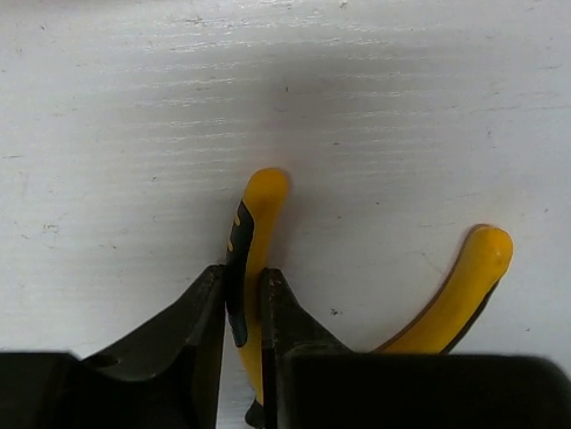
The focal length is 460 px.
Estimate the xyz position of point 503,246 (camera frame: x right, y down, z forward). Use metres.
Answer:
(0.067, 0.010, 0.144)

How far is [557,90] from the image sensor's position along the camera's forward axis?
0.422 feet

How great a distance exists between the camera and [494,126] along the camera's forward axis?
0.434 ft

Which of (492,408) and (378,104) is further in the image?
(378,104)

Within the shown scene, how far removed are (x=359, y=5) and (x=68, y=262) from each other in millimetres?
118

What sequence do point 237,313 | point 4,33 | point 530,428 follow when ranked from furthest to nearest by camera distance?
point 237,313 → point 4,33 → point 530,428

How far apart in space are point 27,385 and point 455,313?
142mm

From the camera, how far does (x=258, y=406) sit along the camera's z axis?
17.1 cm

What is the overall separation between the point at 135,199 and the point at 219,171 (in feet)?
0.092

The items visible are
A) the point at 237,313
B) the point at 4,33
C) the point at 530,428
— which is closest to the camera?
the point at 530,428

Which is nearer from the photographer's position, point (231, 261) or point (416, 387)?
point (416, 387)

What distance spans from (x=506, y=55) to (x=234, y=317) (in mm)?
108

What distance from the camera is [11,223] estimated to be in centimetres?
14.1

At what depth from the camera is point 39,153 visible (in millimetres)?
132

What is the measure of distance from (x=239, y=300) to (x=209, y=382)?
0.156 ft

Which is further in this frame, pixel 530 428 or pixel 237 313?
pixel 237 313

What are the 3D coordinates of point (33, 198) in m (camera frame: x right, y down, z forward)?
(-0.079, -0.005, 0.138)

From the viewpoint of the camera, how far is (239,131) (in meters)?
0.131

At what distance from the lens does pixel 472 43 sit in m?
0.123

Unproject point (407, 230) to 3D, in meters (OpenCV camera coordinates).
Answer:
(0.038, 0.005, 0.145)

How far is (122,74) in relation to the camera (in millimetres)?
124

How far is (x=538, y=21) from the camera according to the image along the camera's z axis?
4.78 inches

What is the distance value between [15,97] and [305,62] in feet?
0.269
